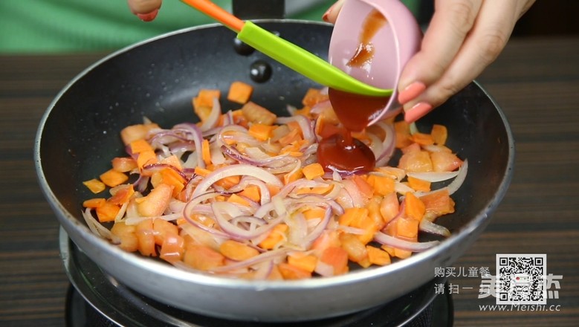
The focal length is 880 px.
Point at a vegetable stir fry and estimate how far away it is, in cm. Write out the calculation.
Position in the image: (270, 192)
Edge pixels: (86, 186), (452, 192)
Span in pixels = √((452 - 86)² + (192 - 186)²) = 366 px
Real span ≈ 20.7 cm
Distance = focal length · real span / span in pixels = 880 · 20.7 / 366 = 49.8 cm
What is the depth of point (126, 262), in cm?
39.3
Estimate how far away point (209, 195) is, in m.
0.49
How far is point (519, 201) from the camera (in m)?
0.55
